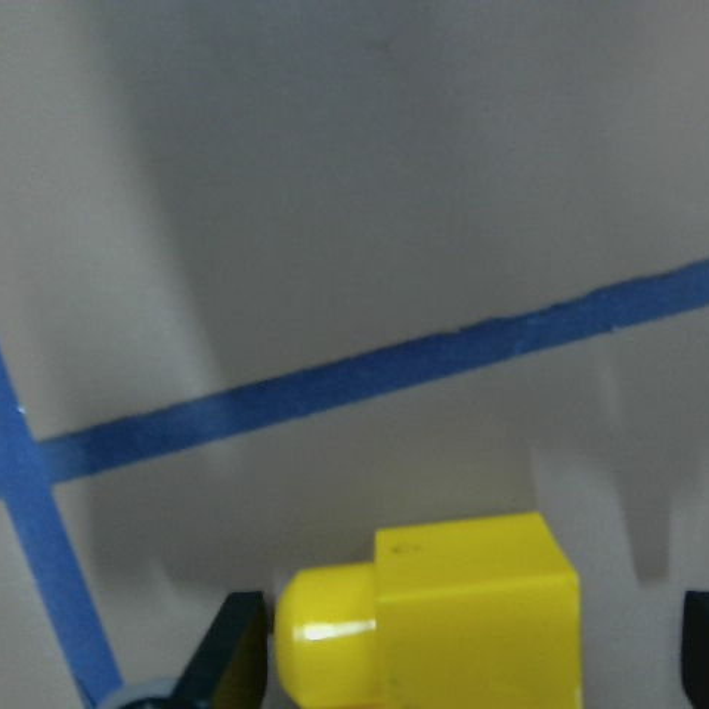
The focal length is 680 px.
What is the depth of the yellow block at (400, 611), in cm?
13.8
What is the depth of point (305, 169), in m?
0.142
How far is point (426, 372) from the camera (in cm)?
15.2
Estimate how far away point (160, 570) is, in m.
0.152
